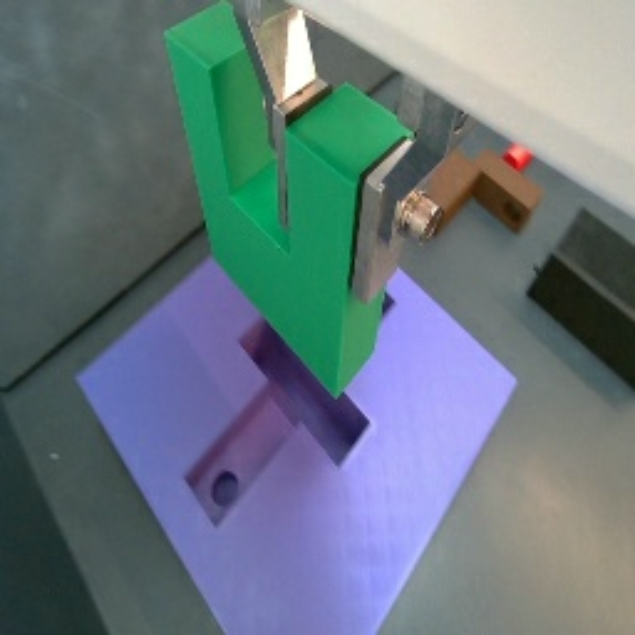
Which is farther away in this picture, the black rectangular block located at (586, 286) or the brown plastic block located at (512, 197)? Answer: the brown plastic block
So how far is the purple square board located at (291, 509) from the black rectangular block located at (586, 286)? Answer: 30 cm
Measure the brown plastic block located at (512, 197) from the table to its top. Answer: 3 cm
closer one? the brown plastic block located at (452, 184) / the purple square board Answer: the purple square board
